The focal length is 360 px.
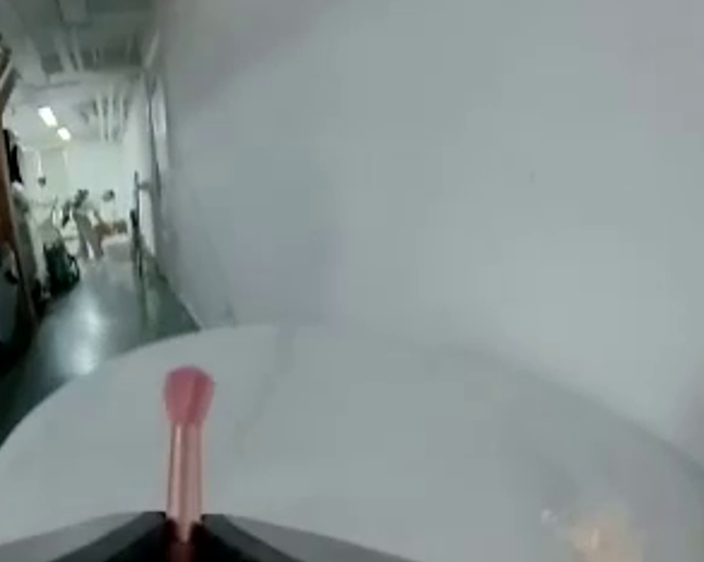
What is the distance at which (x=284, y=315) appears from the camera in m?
1.097

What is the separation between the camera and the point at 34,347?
1720 mm

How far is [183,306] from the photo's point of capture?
2671mm

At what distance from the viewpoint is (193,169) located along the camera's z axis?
184.9 cm

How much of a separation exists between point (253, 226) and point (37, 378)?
1.552m

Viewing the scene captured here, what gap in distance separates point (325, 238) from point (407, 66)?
40.3 cm

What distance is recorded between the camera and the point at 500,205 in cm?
50.7

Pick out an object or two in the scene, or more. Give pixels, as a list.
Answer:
- white table (436, 423)
- thin pink makeup stick (188, 416)

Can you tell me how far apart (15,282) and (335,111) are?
7.030ft

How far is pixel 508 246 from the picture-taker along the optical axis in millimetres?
505

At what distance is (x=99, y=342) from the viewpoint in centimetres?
197.8

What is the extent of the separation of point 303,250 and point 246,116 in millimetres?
557

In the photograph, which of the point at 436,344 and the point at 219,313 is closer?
the point at 436,344

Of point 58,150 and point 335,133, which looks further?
point 58,150

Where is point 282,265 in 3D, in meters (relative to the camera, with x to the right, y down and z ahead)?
(-0.200, -0.049, 1.078)

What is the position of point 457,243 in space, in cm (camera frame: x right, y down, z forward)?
(15.5, -5.4, 57.3)

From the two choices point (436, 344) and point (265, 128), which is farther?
point (265, 128)

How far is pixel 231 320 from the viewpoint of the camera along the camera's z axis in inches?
61.61
